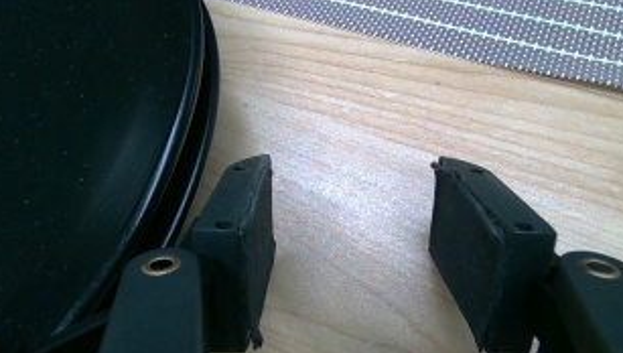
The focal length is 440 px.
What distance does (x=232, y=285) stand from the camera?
0.072 m

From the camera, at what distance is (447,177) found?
8.9 cm

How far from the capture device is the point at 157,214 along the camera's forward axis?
8.4 cm

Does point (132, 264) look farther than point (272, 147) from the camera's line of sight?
No

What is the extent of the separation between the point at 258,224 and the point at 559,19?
0.126m

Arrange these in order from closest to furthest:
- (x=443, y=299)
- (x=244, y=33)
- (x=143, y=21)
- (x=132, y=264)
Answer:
(x=132, y=264)
(x=443, y=299)
(x=143, y=21)
(x=244, y=33)

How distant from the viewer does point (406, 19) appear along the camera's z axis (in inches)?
6.01

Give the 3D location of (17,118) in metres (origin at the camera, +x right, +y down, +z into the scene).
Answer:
(-0.090, -0.018, 0.135)

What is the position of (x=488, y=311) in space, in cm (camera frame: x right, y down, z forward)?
(3.0, 2.3, 7.4)

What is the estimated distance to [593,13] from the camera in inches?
5.62

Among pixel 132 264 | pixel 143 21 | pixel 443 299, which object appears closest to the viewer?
pixel 132 264

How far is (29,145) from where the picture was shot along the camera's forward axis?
130 millimetres

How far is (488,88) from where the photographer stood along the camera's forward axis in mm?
133

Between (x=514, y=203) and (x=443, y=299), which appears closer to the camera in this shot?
(x=514, y=203)

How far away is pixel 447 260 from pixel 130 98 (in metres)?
0.096

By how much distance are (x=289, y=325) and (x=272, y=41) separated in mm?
98

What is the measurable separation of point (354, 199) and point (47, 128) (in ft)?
0.306

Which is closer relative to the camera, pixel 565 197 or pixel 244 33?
pixel 565 197

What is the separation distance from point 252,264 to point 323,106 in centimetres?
7.4

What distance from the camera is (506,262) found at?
0.228 ft

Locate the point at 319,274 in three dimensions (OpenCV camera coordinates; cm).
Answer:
(0.2, 2.5, 11.1)

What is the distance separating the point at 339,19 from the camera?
6.17 inches

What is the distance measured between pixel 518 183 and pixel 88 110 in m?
0.123
